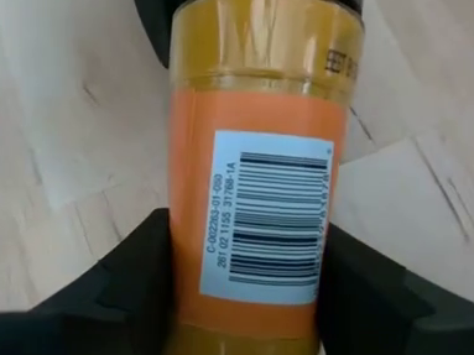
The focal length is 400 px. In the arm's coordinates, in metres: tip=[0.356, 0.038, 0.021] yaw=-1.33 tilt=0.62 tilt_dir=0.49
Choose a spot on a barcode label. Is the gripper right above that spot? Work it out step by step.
Barcode label: pixel (270, 167)
Spot straight below the gripper: (241, 231)
Offset right in the picture ≈ 0.008 m
Offset up in the picture ≈ 0.009 m
Picture right, in the arm's axes = (cos(yaw), sin(yaw)) = (cos(-1.33), sin(-1.33)) = (0.238, -0.971)
Picture up, in the arm's axes = (-sin(yaw), cos(yaw)) = (0.971, 0.238)
Move = offset right · picture right + offset up · picture up = 0.008 · (0.238, -0.971) + 0.009 · (0.971, 0.238) = (0.011, -0.006) m
Goal = tip + move = (0.356, 0.038) + (0.011, -0.006) = (0.367, 0.032) m
Length of the move = √(0.011² + (-0.006)²) = 0.013 m
Lined up (within 0.02 m)? 0.013 < 0.02, so yes
